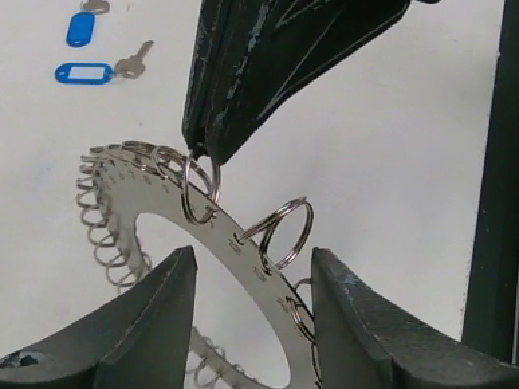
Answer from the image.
Only counting the approach direction, the small silver key near column 129, row 67 is forward of the fingertip plane by 28.9cm.
Taken left-right from the claw, the small silver key near column 129, row 67 is located 10.7cm left.
